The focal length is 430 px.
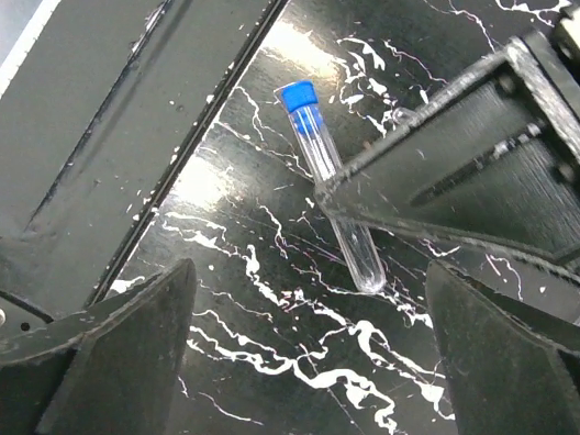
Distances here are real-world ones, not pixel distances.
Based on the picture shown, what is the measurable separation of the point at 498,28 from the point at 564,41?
10.17 inches

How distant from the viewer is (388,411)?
0.334 meters

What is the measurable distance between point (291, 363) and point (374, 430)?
0.283 ft

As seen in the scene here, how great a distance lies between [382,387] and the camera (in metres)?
0.332

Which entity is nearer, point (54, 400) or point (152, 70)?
point (54, 400)

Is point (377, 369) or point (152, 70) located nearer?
point (152, 70)

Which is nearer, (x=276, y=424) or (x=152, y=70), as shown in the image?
(x=152, y=70)

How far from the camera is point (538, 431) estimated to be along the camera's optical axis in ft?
0.240

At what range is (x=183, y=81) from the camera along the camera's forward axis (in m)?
0.306

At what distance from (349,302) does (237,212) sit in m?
0.108

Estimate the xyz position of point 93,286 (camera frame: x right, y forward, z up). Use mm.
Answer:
(-139, 314, -49)

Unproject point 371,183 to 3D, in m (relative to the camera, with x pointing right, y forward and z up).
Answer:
(0.028, 0.144, 0.011)

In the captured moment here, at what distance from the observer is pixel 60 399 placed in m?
0.074

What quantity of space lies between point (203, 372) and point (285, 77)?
0.226m

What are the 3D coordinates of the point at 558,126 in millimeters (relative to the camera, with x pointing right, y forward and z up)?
(69, 105, 23)

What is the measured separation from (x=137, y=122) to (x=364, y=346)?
0.768 feet

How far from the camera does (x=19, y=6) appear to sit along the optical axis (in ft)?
0.969

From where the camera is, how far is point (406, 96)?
31.7 centimetres

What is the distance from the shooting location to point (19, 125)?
0.301 m

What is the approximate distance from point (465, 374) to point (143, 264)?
0.839ft

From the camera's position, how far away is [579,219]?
116 millimetres
